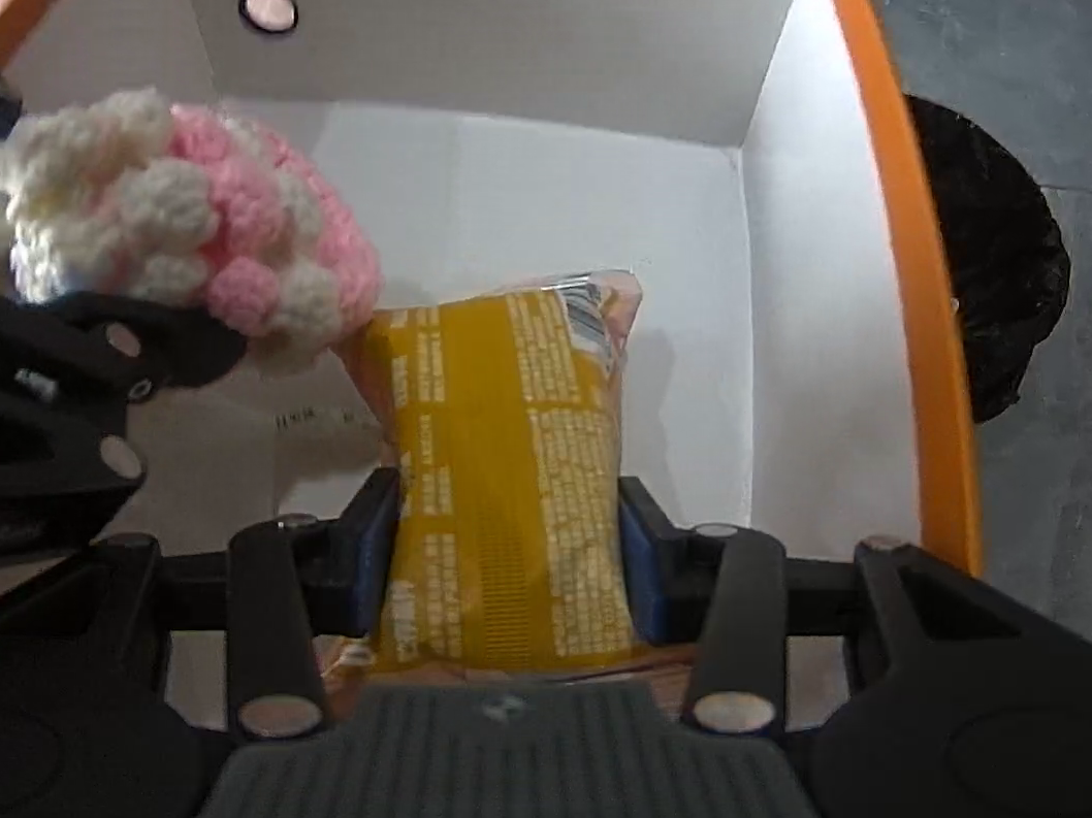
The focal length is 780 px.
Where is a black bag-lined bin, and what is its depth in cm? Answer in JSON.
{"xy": [997, 255], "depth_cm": 54.0}
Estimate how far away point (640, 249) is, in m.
0.260
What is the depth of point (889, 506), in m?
0.127
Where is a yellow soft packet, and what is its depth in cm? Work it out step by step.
Position in the image: (512, 440)
Opposite edges: (401, 480), (619, 471)
Span in the image = √((619 - 401)² + (480 - 471)²) = 218 px
Actual span ≈ 3.6 cm
Distance from the camera = focal length · actual span / span in the image = 780 · 3.6 / 218 = 12.9 cm
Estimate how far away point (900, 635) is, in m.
0.065
